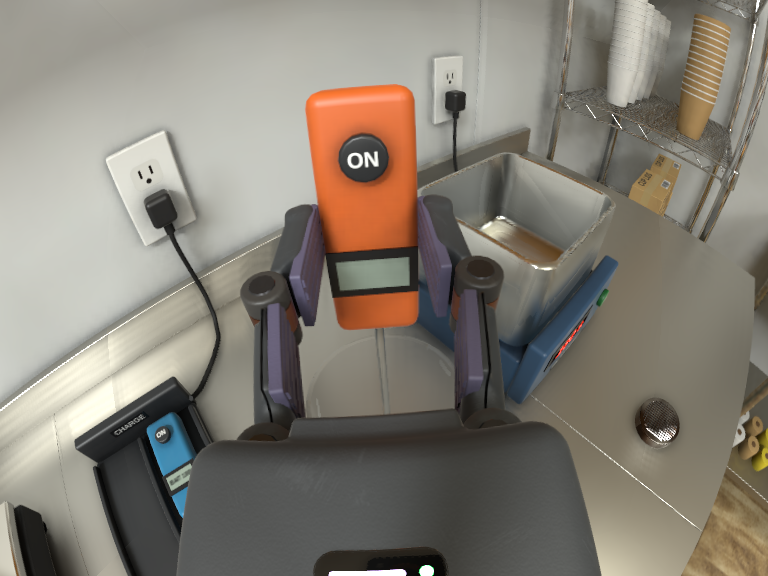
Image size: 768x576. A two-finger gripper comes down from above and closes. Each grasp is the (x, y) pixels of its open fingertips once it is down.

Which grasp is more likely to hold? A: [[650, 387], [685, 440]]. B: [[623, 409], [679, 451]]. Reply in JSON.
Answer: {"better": "B", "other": "slips"}

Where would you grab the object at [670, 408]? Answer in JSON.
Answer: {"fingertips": [[636, 397], [673, 451]]}

